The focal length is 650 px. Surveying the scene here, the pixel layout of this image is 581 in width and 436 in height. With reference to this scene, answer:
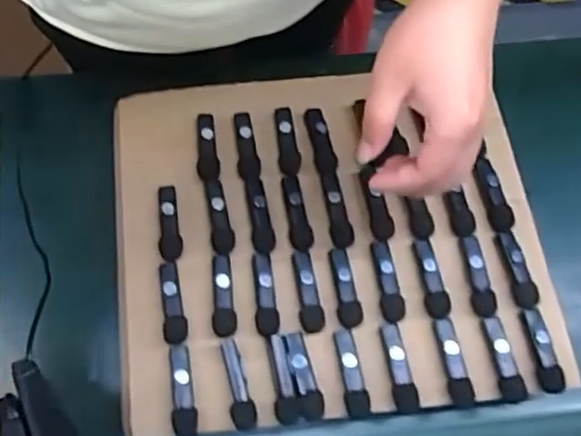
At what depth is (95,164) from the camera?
0.707m

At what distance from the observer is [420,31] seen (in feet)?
1.219

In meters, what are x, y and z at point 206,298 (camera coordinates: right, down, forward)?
(-0.069, 0.063, 0.527)

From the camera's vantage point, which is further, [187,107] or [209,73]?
[209,73]

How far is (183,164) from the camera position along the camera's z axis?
563 millimetres

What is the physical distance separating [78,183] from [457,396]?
0.425m

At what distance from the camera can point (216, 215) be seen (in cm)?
54.6

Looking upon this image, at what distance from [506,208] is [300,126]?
191 mm

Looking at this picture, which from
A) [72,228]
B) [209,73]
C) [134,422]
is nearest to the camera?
[134,422]

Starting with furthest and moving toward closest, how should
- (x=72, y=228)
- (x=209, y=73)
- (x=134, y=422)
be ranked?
(x=209, y=73)
(x=72, y=228)
(x=134, y=422)

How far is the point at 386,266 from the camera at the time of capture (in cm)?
54.3

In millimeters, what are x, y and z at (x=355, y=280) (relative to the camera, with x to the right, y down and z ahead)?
(52, 49, 546)

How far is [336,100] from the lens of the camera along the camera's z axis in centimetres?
59.0

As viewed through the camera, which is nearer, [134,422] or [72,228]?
[134,422]

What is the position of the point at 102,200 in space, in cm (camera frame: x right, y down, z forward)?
(-20.9, -2.0, 70.3)

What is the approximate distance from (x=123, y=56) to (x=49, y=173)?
19.6cm

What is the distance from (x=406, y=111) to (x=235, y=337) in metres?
0.232

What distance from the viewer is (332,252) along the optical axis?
1.793ft

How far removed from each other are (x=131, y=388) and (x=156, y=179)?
17.2 centimetres

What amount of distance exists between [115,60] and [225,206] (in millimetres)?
316

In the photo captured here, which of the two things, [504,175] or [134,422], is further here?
[504,175]

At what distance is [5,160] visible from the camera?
23.53 inches

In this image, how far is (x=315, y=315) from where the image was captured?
0.531 meters
